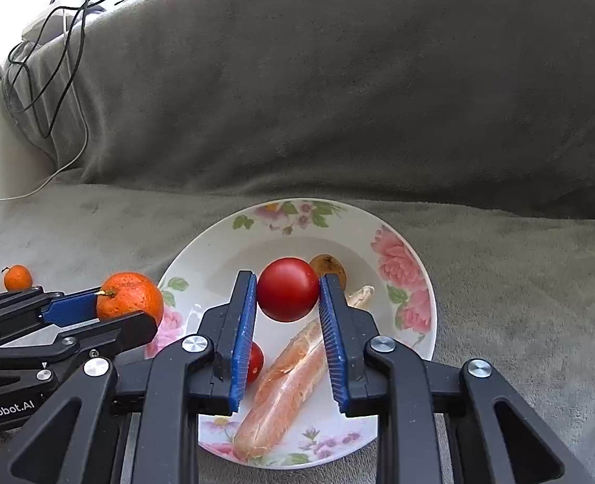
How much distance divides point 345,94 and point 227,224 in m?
0.129

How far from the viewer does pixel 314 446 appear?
14.0cm

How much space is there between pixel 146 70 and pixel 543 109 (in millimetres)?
327

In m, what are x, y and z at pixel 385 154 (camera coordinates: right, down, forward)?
(0.071, -0.068, 0.246)

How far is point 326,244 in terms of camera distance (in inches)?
8.87

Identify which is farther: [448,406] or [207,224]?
[207,224]

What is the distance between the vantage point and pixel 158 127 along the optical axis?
28.9cm

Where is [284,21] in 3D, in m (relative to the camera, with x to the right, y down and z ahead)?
(-0.007, -0.147, 0.181)

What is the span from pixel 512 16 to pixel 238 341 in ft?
0.729

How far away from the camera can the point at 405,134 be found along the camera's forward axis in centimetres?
22.6

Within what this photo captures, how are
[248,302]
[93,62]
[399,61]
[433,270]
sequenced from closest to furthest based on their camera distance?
[248,302], [399,61], [433,270], [93,62]

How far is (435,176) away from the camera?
24.5 centimetres

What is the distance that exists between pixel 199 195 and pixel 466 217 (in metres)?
0.244

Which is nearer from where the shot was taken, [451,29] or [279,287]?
[279,287]

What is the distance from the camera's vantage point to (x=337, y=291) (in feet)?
0.366

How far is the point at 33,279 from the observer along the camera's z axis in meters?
0.279

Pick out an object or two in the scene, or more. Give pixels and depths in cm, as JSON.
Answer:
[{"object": "red tomato", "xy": [287, 289], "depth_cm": 11.7}, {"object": "peeled segment", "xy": [282, 387], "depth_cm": 14.8}]

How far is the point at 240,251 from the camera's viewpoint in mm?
235
